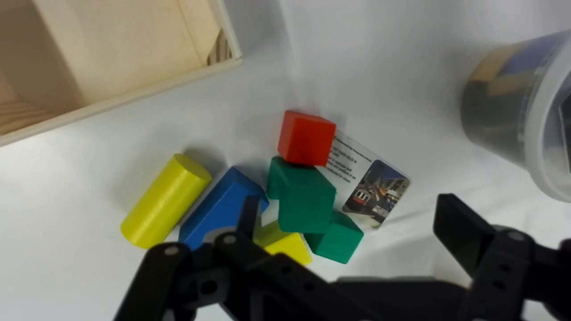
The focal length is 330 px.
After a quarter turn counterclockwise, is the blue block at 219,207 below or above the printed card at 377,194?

below

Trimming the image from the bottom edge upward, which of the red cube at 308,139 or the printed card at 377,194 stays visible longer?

the red cube

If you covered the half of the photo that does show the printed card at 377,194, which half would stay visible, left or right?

left

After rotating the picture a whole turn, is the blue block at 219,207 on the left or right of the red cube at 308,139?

left

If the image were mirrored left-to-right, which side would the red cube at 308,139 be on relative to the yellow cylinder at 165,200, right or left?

left

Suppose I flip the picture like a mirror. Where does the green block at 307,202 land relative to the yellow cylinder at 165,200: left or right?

left

